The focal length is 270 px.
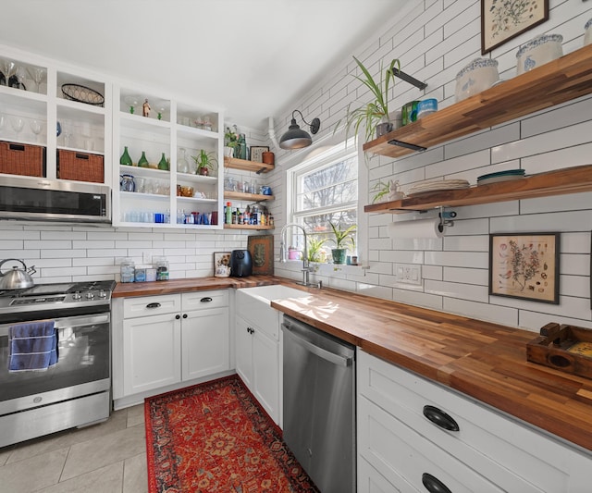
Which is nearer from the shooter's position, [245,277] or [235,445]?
[235,445]

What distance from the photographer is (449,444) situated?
0.80 metres

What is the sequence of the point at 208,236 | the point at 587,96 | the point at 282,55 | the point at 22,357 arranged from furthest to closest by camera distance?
the point at 208,236 > the point at 282,55 > the point at 22,357 > the point at 587,96

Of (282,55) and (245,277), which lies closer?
(282,55)

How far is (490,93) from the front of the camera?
101cm

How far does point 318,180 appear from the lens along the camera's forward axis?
106 inches

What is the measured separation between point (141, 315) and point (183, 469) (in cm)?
111

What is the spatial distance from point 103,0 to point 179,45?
1.55ft

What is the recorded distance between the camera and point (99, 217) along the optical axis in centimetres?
218

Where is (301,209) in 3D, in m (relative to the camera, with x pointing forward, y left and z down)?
(2.93, -0.05, -0.40)

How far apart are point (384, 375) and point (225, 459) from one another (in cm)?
125

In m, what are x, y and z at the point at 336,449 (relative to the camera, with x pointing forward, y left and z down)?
(1.23, -0.18, 0.92)

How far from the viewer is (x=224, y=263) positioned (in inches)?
121

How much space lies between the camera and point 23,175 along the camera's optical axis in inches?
79.7

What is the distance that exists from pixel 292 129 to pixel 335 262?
109 centimetres

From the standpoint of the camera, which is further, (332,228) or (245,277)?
(245,277)

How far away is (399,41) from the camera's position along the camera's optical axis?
1.73 metres

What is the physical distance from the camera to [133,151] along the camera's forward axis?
2676 millimetres

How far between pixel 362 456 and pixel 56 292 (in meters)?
2.26

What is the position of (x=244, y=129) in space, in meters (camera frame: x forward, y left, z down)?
(3.27, 0.62, -1.40)

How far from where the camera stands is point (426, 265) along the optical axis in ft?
5.13

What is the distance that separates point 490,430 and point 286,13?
7.28 ft

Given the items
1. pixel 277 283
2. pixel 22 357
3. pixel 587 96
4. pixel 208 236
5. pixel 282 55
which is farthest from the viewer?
pixel 208 236
